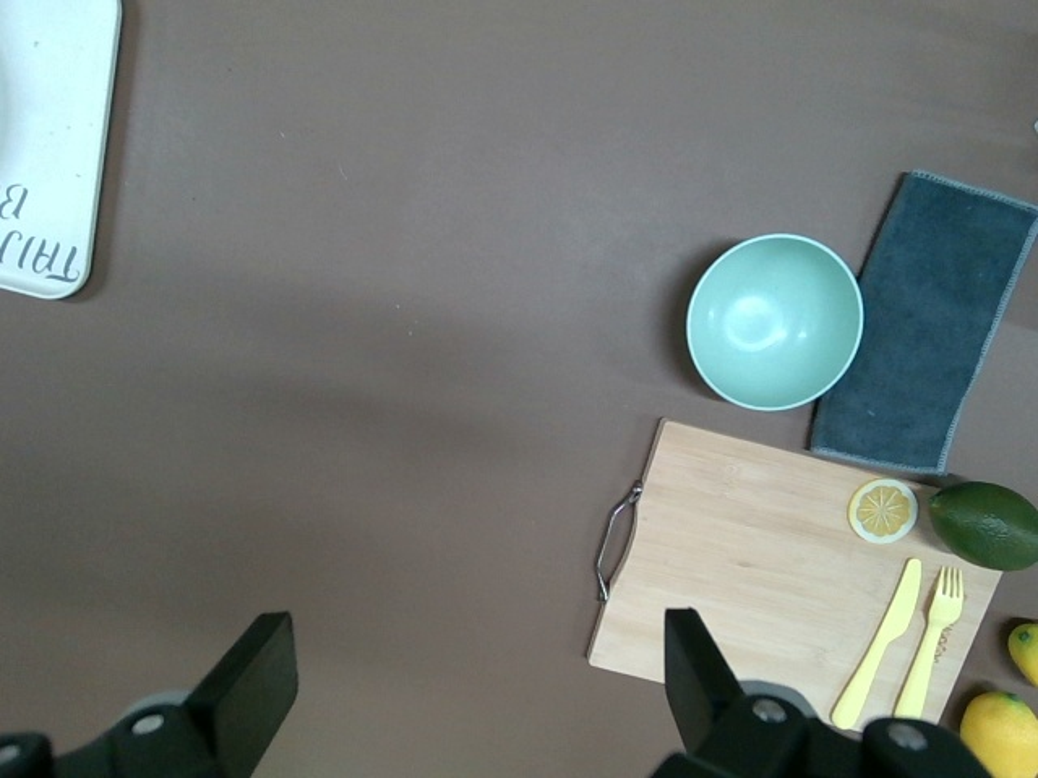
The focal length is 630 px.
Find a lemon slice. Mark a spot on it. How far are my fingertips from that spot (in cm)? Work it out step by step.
Where the fingertips would meet: at (481, 619), depth ≈ 16.4 cm
Lemon slice: at (884, 509), depth ≈ 53.6 cm
Forward = object depth - fingertip depth = 53.6 - 16.4 = 37.2 cm
Right of the fingertips ≈ 32.2 cm
Down from the fingertips ≈ 4.2 cm
Straight-line distance = √(forward² + right² + down²) = √(37.2² + 32.2² + 4.2²) = 49.4 cm
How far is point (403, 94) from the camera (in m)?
0.497
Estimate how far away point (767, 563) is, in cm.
54.8
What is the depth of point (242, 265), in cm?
52.2
